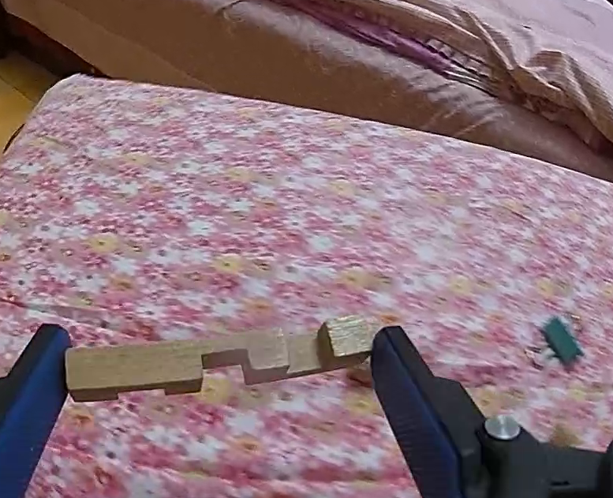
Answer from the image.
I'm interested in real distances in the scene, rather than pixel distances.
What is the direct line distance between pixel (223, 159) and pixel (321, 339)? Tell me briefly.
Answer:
It comes to 0.181 m.
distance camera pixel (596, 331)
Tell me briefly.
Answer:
0.245 m.
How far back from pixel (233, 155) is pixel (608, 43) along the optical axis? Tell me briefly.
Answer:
Approximately 0.723 m.
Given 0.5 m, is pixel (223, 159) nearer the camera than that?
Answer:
Yes
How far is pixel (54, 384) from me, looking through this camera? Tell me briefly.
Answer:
Its depth is about 0.093 m.
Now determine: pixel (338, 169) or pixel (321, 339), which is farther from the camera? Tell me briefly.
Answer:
I think pixel (338, 169).
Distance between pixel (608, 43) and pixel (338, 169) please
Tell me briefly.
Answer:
Approximately 1.156 m.
